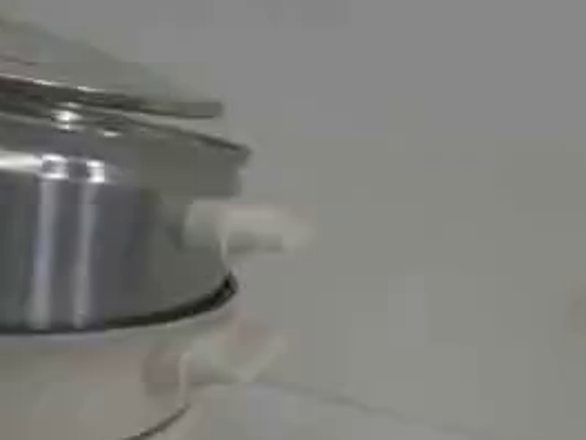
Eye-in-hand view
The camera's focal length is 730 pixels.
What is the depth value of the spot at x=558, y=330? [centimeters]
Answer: ~59.4 centimetres.
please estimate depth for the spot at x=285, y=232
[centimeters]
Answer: ~31.8 centimetres.
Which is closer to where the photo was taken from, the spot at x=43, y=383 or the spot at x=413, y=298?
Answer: The spot at x=43, y=383.
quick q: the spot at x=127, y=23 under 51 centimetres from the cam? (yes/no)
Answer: No.
